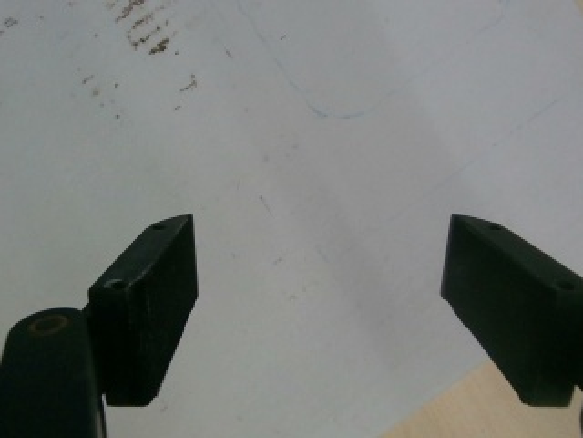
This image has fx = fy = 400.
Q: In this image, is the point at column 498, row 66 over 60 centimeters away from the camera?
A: No
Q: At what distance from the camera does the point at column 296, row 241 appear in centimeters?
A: 27.4 centimeters
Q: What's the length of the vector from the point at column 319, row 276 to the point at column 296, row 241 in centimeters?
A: 2.9 centimeters
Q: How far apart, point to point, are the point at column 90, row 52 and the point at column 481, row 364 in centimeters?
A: 34.9 centimeters
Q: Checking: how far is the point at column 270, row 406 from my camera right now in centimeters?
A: 27.4 centimeters
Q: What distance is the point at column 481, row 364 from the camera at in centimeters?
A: 28.1 centimeters
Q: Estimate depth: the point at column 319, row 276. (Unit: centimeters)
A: 27.5 centimeters
